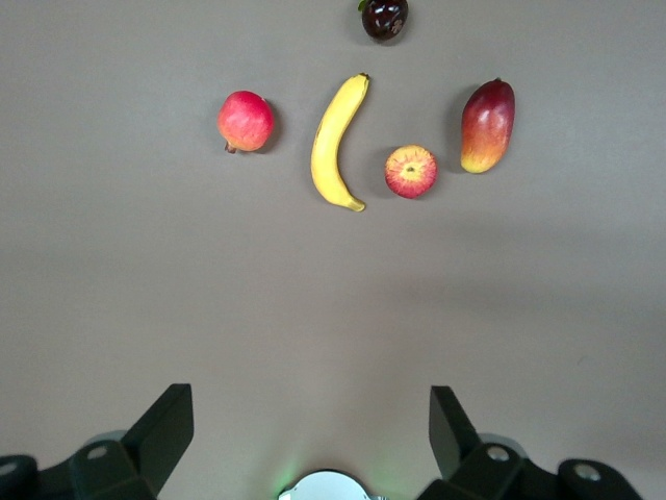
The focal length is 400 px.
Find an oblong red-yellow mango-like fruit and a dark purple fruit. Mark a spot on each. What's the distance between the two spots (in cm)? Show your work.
Oblong red-yellow mango-like fruit: at (489, 114), depth ≈ 52.1 cm
Dark purple fruit: at (385, 16), depth ≈ 51.8 cm
Difference across the image ≈ 18.5 cm
Depth difference = 52.1 − 51.8 = 0.3 cm
Straight-line distance = √(difference across the image² + depth difference²) = √(18.5² + 0.3²) = 18.5 cm
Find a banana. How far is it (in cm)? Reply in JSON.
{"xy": [338, 115], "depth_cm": 55.7}
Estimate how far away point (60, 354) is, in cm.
71.8
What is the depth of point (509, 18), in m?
0.547
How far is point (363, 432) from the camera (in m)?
0.704
